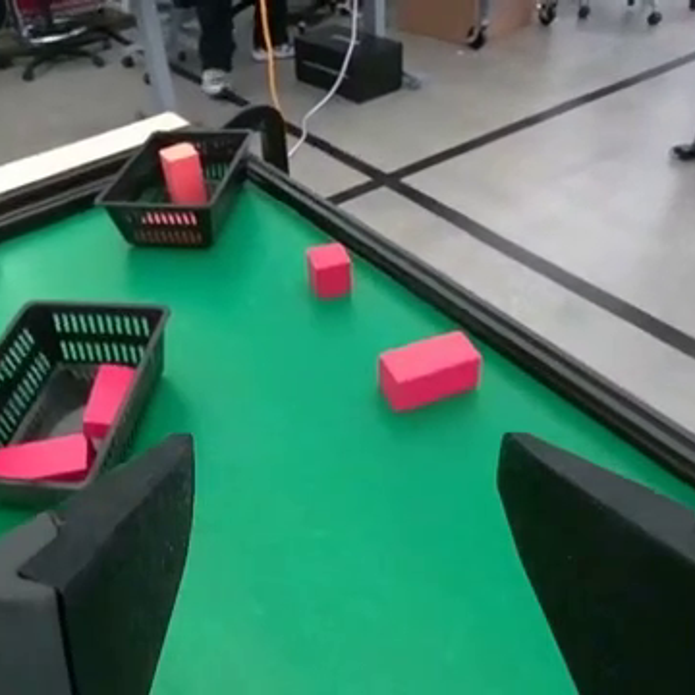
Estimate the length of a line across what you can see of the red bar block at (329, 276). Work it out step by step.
Physical size ≈ 4.4 cm
Edge pixels: (329, 244), (329, 298)
Apparent size = 298 − 244 = 54 px
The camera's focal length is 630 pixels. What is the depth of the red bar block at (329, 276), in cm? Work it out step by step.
Distance = focal length × physical size / apparent size = 630 × 4.4 / 54 = 51.3 cm
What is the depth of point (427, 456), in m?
0.39
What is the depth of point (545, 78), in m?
3.02
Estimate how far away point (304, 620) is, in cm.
31.6
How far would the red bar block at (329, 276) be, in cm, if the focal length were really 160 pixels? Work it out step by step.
Distance = focal length × physical size / apparent size = 160 × 4.4 / 54 = 13.0 cm
